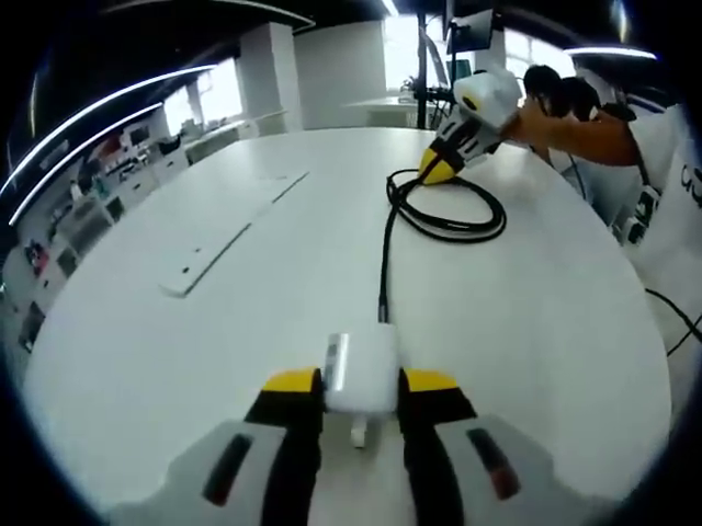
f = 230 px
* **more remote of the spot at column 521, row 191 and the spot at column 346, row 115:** The spot at column 346, row 115.
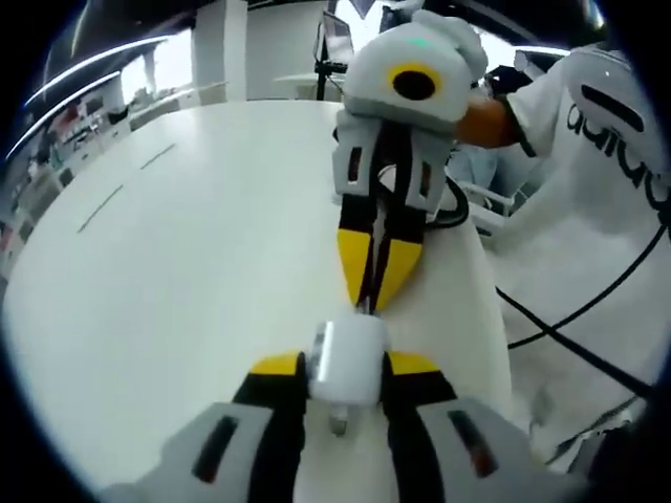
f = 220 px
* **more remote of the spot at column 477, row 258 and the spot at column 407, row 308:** The spot at column 477, row 258.
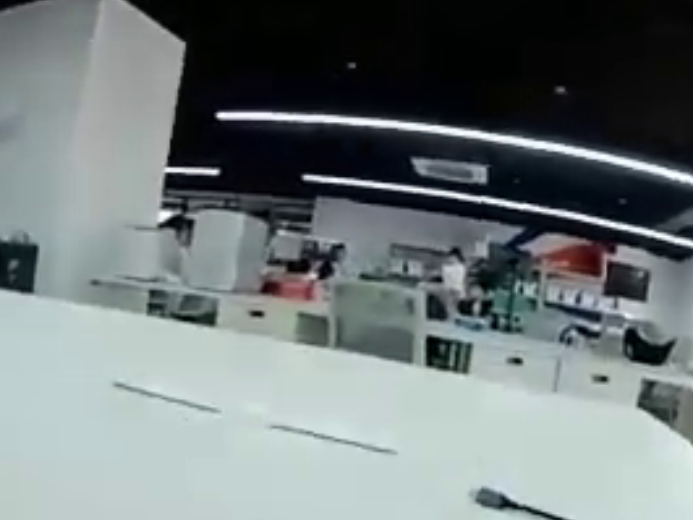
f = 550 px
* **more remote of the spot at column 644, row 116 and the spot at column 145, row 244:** The spot at column 644, row 116.
